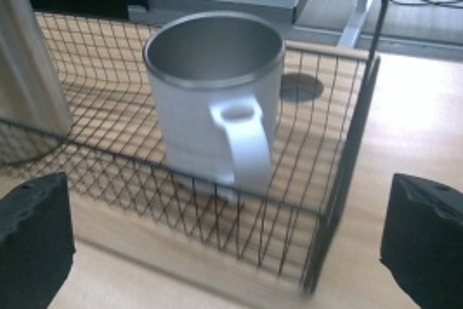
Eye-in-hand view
In the image, should the mug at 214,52 move up or down to reach the basket at 111,132? down
From the camera's view, to reach the mug, which way must the basket at 111,132 travel horizontally? right
Is the mug too wide to fit between gripper fingers opened all the way to 3 centimeters? yep
